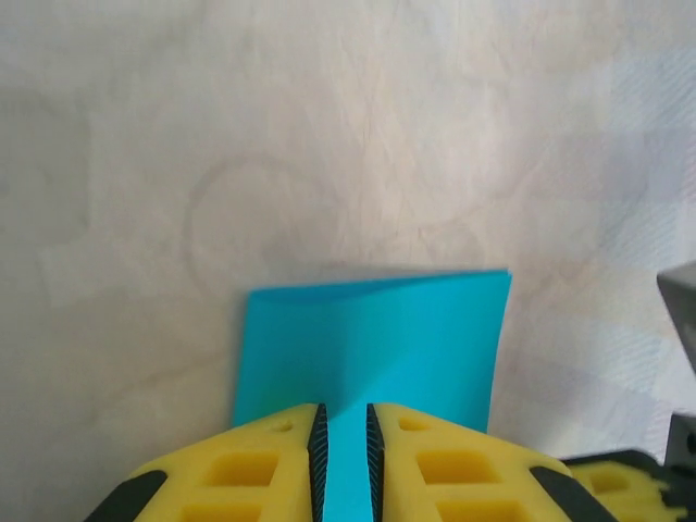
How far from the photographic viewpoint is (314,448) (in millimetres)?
77

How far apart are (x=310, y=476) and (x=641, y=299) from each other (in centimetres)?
23.3

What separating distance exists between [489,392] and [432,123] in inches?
3.51

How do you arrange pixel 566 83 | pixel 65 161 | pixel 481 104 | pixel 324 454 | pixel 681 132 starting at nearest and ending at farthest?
pixel 65 161, pixel 324 454, pixel 481 104, pixel 566 83, pixel 681 132

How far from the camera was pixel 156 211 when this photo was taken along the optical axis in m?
0.067

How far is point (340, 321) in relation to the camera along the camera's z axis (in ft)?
0.308

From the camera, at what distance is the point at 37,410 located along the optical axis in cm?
6.0

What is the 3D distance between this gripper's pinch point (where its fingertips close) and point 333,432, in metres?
0.007

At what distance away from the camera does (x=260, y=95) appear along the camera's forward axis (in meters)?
0.074

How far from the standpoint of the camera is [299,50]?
78mm

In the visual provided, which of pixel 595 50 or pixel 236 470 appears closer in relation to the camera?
pixel 236 470

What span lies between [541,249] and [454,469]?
3.97 inches

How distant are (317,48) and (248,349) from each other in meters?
0.058

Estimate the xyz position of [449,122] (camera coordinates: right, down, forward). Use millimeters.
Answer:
(27, -35, 107)

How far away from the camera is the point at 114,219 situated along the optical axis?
6.3cm

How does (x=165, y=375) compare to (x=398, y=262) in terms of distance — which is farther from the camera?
(x=398, y=262)

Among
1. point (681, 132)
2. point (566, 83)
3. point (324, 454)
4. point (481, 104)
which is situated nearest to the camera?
point (324, 454)

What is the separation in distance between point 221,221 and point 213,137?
0.014 meters

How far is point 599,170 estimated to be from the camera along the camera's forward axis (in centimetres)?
17.0

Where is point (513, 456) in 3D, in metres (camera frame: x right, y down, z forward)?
(0.027, 0.030, 0.065)

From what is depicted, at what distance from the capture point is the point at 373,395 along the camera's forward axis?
0.104m

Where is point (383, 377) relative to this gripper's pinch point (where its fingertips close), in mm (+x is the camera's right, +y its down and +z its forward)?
(9, -7, 13)

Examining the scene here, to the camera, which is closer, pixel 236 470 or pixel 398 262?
pixel 236 470

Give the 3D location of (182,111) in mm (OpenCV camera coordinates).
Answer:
(-25, -24, 67)

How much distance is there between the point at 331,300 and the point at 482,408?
78 millimetres

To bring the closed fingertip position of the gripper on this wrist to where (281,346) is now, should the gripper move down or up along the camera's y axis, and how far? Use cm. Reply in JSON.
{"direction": "up", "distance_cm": 1.8}

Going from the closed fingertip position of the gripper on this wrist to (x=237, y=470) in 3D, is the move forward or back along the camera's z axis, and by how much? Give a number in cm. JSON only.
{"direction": "back", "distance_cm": 2.2}
